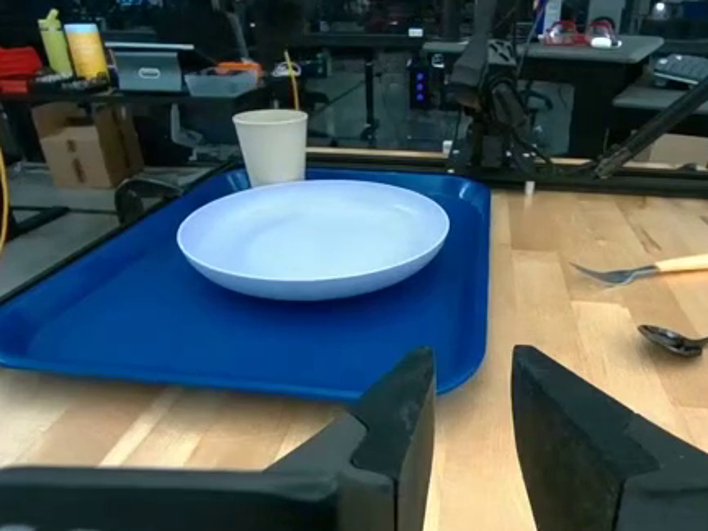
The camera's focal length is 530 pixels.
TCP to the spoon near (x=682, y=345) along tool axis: 24.7 centimeters
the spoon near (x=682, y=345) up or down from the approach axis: down
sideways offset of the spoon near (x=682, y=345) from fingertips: right 17.7 centimeters
